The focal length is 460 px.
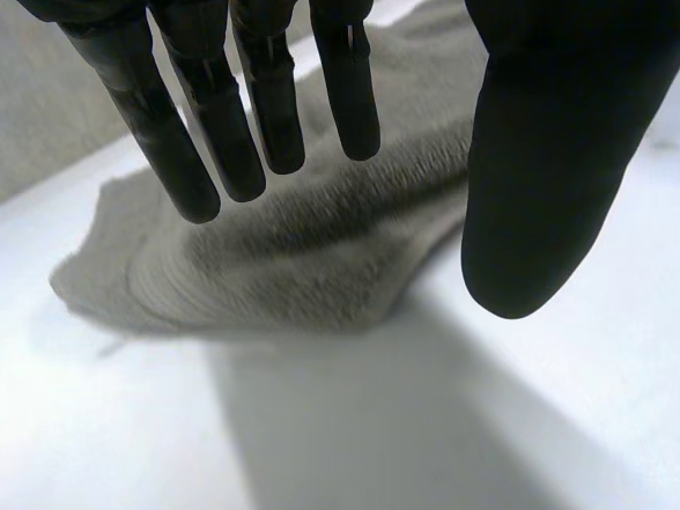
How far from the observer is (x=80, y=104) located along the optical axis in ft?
2.200

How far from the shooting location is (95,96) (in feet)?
2.211

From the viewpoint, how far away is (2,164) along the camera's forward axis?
66.1 centimetres

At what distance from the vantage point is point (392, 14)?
68.9cm

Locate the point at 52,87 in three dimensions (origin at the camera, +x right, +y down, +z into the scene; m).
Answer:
(-0.415, -0.242, 0.648)

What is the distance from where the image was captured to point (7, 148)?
0.655 meters

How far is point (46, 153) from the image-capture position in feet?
2.222

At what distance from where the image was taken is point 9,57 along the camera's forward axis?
0.615m

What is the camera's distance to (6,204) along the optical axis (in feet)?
2.157

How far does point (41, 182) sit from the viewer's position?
2.259 feet
